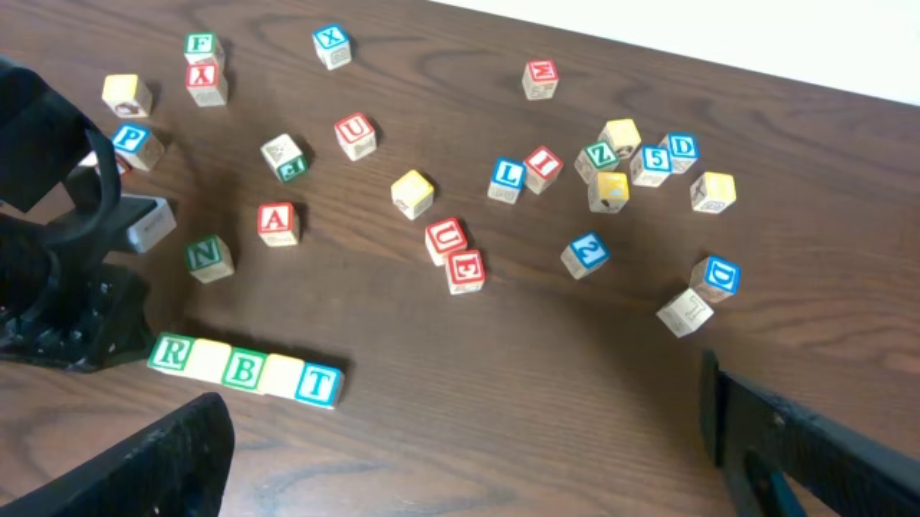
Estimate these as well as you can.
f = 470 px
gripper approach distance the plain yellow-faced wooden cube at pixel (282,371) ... 23 centimeters
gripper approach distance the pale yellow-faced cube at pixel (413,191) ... 36 centimeters
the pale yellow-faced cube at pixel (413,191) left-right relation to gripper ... left
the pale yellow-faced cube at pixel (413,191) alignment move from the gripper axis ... 4 centimeters left and 6 centimeters down
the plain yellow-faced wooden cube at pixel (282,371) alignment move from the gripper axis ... 14 centimeters left and 17 centimeters down
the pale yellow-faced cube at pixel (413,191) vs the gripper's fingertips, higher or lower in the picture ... higher
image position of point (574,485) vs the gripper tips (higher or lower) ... lower
